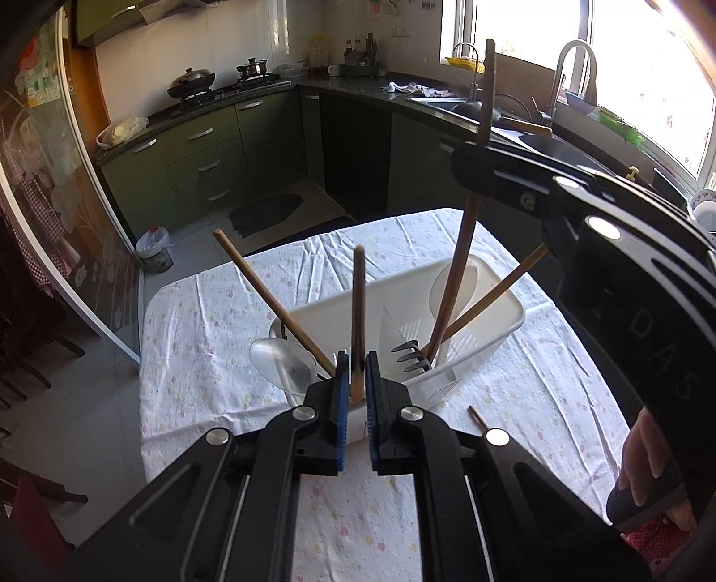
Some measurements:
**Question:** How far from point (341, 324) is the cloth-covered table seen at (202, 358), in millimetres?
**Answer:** 233

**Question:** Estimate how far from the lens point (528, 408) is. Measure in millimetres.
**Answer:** 251

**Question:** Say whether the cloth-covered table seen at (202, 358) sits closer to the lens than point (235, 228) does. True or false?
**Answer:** True.

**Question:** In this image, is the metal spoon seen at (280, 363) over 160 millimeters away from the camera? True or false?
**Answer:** False.

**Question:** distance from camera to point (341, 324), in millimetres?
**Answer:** 165

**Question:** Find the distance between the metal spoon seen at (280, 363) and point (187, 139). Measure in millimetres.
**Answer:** 1653

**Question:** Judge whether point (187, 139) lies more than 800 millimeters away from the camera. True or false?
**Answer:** True.

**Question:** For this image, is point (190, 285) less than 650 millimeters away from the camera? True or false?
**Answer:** True.

